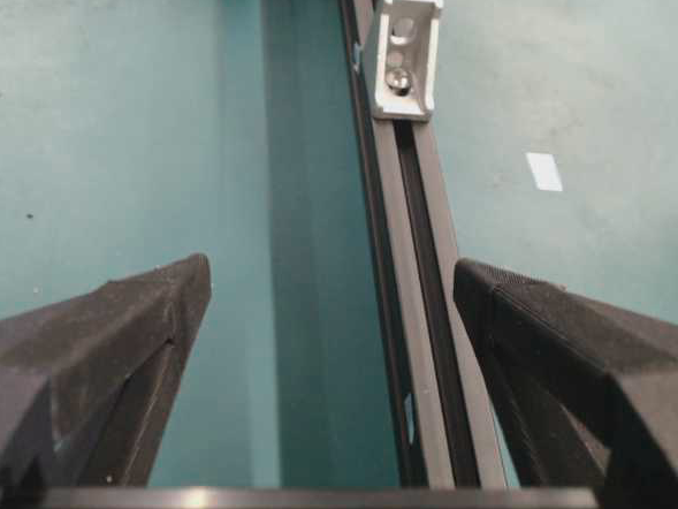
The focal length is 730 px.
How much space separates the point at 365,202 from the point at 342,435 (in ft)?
0.23

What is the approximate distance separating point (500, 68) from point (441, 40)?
0.090 feet

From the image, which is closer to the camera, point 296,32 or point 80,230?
point 80,230

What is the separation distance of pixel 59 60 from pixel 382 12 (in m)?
0.12

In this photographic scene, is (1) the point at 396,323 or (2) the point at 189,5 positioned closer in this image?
(1) the point at 396,323

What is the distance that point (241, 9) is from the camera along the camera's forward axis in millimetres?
295

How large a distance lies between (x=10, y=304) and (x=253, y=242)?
2.91 inches

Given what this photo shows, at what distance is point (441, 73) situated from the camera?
11.82 inches

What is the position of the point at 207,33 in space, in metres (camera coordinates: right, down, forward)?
(-0.051, -0.086, 0.283)

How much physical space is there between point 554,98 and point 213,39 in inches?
5.58

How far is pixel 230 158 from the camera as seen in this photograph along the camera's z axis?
0.822ft

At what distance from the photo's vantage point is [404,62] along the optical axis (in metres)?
0.24

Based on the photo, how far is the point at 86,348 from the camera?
0.10 metres

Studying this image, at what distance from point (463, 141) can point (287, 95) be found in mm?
69

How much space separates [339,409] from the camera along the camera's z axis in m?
0.21

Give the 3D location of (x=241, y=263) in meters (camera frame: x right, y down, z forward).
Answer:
(-0.031, 0.003, 0.228)

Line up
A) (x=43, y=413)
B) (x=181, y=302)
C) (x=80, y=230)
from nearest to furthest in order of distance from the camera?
(x=43, y=413) → (x=181, y=302) → (x=80, y=230)

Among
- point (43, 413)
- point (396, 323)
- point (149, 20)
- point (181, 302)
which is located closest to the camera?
point (43, 413)

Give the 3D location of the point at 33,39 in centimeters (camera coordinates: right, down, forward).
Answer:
(-11.1, -7.8, 26.2)

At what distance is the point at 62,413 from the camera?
0.09 meters

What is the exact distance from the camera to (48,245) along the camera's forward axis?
0.711 ft

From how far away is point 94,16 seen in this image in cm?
27.5

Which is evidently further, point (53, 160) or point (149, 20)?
point (149, 20)
